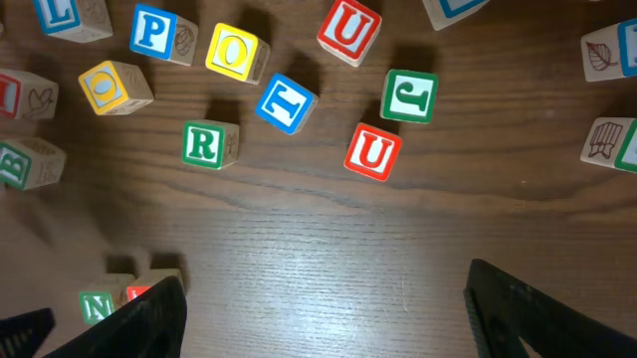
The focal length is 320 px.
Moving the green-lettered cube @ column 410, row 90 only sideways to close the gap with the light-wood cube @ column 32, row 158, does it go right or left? left
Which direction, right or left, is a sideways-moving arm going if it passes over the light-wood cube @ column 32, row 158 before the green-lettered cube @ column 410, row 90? right
